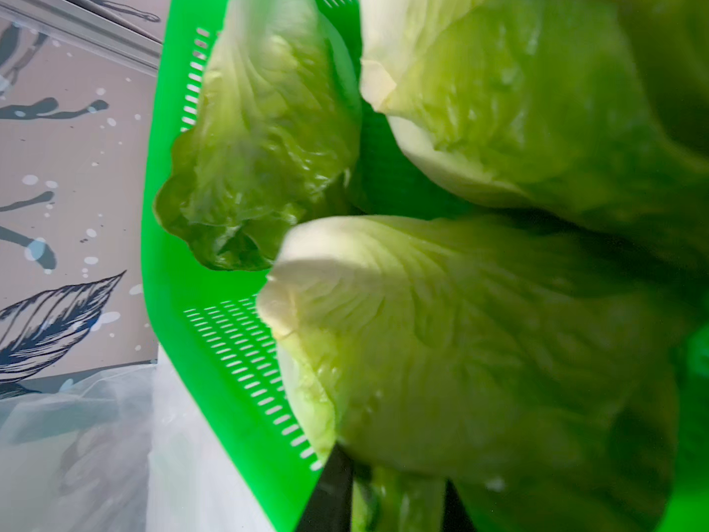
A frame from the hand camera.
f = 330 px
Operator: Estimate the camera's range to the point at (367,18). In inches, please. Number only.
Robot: 5
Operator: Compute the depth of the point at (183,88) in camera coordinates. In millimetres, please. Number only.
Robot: 247
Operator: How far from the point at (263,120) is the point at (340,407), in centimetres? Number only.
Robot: 13
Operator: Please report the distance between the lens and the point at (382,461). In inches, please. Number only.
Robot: 3
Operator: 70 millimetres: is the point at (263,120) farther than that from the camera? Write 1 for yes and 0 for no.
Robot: 1
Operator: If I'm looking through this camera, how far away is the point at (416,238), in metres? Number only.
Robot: 0.10
